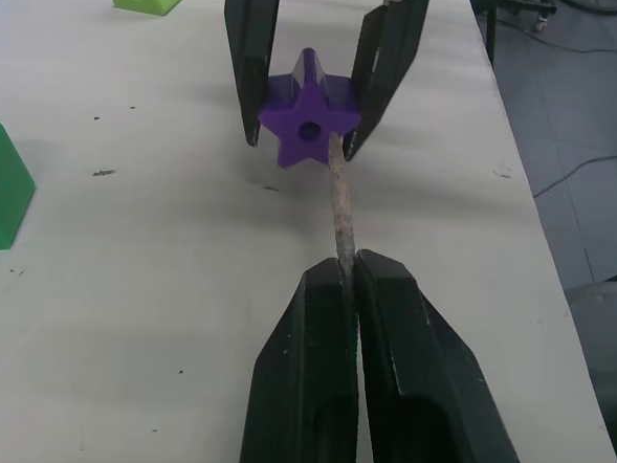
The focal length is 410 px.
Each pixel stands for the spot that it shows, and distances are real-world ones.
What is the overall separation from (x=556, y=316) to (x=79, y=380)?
13.7 centimetres

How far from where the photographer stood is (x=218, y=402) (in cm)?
10.2

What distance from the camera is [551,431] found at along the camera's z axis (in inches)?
4.07

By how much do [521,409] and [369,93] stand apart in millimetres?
101

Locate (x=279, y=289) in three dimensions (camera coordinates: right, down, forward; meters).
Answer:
(-0.009, 0.017, 0.125)

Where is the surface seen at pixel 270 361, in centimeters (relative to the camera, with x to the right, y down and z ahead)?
(-0.6, 2.1, 6.7)

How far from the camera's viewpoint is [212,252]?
0.433ft

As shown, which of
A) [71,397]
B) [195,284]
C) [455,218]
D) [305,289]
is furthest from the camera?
[455,218]

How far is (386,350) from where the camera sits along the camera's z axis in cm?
6.5

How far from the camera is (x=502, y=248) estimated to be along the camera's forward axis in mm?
143

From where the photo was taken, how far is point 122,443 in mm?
95

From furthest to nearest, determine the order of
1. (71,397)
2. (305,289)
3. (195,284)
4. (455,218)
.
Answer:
(455,218) > (195,284) > (71,397) > (305,289)

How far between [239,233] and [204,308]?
3.0cm

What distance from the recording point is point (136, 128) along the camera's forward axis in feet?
0.56

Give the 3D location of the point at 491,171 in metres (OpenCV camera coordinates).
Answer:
(0.076, -0.025, 0.171)

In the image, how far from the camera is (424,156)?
0.567ft

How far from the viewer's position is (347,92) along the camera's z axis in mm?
141

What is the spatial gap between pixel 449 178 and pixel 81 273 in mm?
136

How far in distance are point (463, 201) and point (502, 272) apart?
0.109ft

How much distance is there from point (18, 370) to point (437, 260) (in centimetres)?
12.4

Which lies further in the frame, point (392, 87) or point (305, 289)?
point (392, 87)

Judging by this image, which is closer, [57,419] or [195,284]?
[57,419]

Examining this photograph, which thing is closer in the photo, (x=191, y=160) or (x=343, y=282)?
(x=343, y=282)
